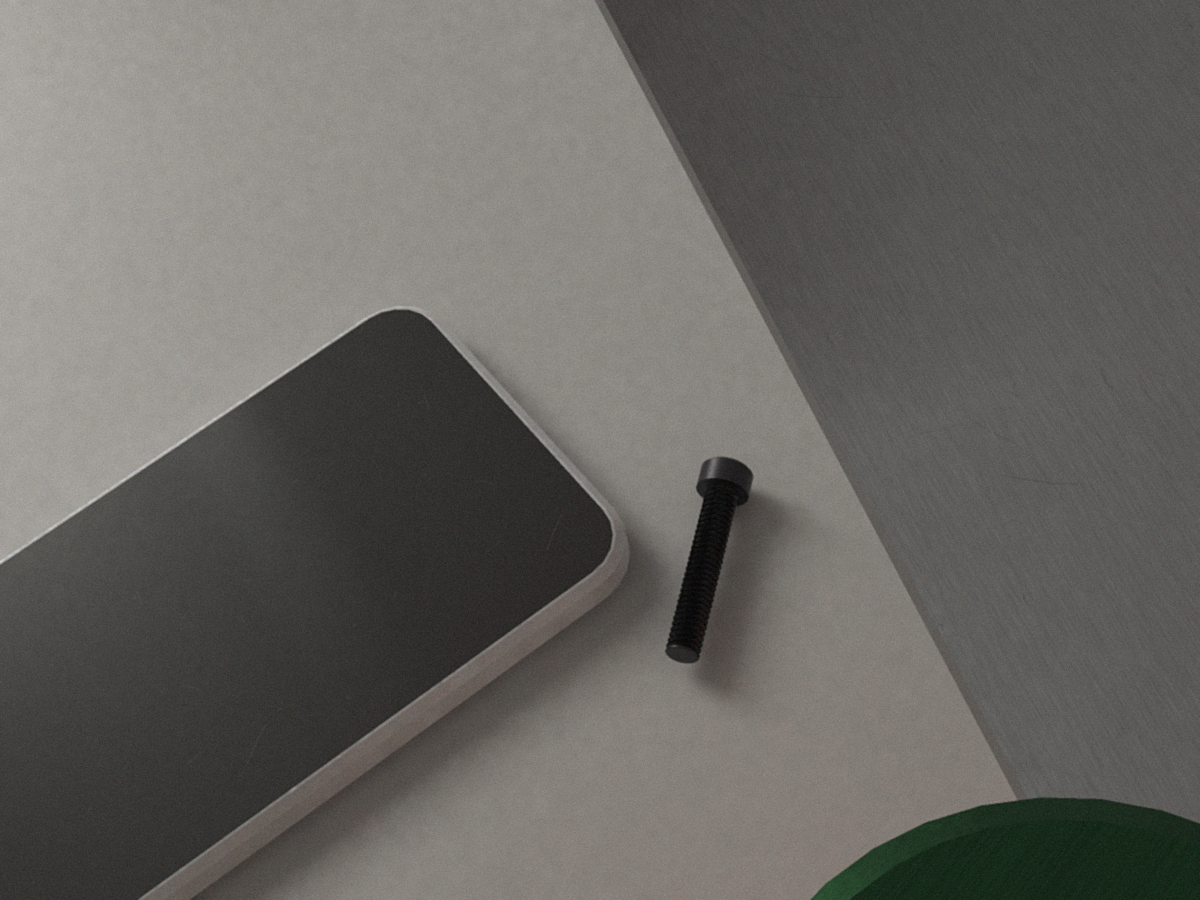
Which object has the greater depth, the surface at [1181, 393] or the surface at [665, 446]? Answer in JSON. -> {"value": "surface at [1181, 393]"}
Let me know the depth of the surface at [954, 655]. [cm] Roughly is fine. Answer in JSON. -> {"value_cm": 138}
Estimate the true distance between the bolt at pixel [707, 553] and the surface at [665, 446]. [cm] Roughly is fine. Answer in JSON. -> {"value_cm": 3}
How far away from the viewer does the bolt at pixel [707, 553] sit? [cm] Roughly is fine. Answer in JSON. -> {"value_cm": 35}
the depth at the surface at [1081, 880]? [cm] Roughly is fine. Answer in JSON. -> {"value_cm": 19}
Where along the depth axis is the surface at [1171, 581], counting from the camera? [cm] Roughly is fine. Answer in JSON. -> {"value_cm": 138}
